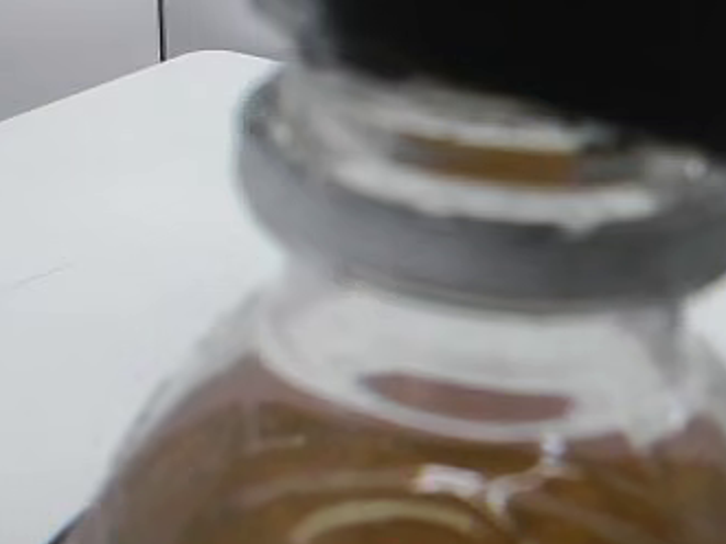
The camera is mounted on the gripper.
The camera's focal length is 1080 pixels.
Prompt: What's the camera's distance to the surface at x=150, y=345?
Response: ~0.390 meters

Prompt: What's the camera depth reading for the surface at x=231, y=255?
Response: ~0.458 meters

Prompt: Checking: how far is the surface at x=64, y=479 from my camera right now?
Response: ~0.322 meters

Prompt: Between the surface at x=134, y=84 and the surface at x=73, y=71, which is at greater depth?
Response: the surface at x=73, y=71

